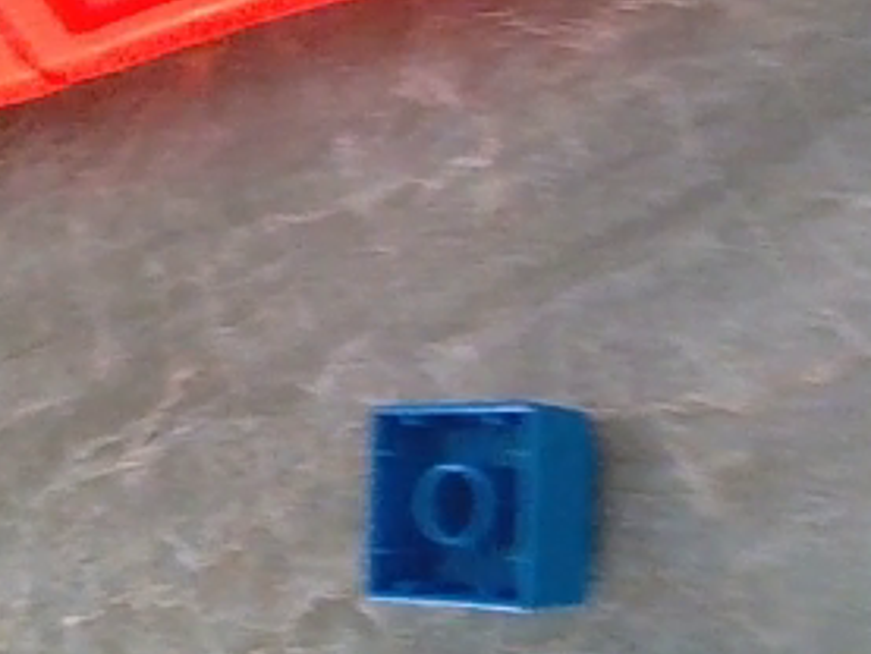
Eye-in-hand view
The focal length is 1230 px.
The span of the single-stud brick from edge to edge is 3.8 centimeters.
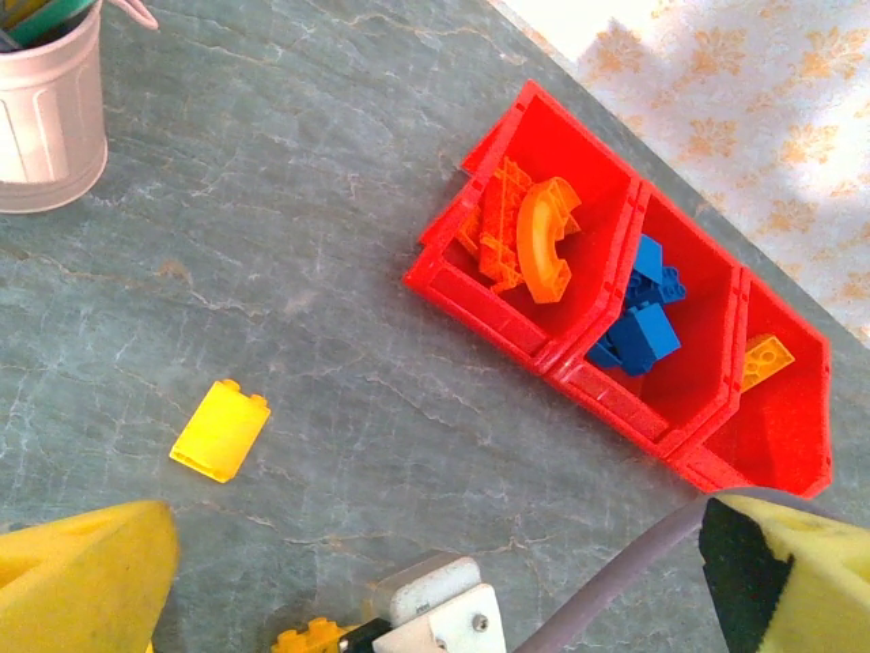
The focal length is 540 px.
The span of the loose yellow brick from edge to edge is 3.2 centimeters.
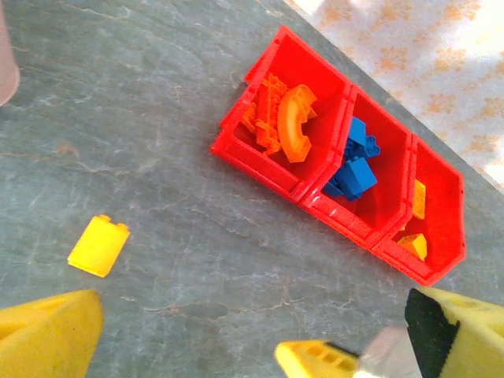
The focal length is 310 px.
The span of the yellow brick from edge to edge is 3.2 centimeters.
